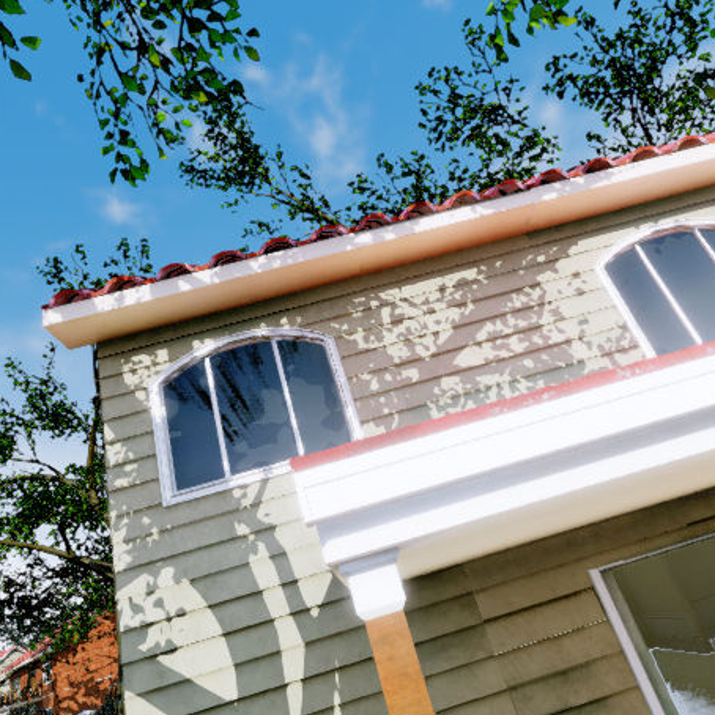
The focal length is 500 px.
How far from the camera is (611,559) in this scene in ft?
14.3

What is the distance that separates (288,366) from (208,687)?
2.99 m

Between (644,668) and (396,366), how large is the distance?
3361 mm

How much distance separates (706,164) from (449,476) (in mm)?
6213

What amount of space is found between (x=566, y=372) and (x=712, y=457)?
11.0 feet

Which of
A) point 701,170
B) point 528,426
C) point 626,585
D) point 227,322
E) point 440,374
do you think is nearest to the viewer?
point 528,426

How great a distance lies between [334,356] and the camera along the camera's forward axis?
5321 mm

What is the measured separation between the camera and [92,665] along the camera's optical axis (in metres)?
37.0

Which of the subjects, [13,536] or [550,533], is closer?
[550,533]

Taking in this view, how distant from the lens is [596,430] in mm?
1578

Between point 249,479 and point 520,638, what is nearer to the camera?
point 520,638

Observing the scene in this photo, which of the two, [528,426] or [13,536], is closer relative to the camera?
[528,426]

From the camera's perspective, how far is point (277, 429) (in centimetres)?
502

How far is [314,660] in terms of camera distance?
402 centimetres

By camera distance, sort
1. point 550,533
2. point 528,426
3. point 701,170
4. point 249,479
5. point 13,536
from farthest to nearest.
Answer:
point 13,536 → point 701,170 → point 249,479 → point 550,533 → point 528,426

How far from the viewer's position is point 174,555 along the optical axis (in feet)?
14.5

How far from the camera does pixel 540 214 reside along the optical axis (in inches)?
229

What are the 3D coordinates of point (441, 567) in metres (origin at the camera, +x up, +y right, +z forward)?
(-1.77, 0.70, 4.13)

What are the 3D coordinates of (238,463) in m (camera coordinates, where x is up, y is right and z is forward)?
(-1.05, -1.17, 4.86)

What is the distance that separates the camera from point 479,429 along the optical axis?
1.59 metres

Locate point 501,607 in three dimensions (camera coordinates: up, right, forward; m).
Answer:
(-2.12, 1.22, 4.18)

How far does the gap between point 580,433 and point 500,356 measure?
379cm

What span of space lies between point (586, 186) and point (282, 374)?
388cm
